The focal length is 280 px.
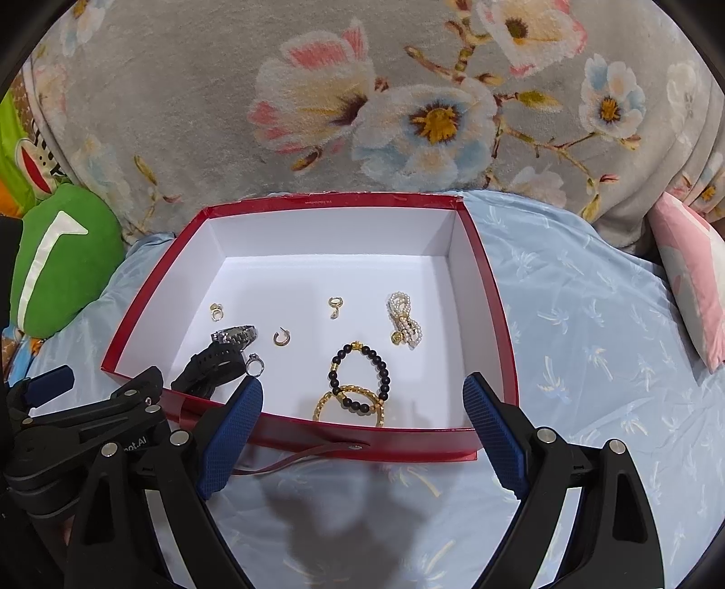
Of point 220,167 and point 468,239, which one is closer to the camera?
point 468,239

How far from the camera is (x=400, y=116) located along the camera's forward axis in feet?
1.039

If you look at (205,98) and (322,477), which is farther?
(205,98)

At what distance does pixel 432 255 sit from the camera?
0.348 metres

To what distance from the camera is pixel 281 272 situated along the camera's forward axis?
0.348 metres

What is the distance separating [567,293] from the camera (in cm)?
31.5

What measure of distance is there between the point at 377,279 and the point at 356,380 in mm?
128

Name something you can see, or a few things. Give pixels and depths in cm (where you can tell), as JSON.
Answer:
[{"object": "silver watch", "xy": [233, 335], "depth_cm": 27.3}, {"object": "black bead bracelet", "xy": [360, 378]}, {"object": "grey floral blanket", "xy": [362, 99], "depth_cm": 29.6}, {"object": "green cushion", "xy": [59, 258]}, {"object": "red box", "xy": [498, 317], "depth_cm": 18.6}, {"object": "pink pillow", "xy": [693, 281]}]

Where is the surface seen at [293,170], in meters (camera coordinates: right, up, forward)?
(-0.108, 0.206, 0.386)

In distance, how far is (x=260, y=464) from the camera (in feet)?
0.647

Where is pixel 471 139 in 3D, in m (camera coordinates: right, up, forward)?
(0.158, 0.243, 0.341)

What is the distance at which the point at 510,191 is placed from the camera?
0.415m

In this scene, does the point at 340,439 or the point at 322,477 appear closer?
the point at 340,439

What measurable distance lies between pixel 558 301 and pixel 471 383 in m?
0.300

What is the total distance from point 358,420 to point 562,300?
11.91 inches

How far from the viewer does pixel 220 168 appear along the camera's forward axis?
36.6 centimetres

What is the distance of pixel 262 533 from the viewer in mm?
155

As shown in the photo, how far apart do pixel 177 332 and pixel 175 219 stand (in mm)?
287
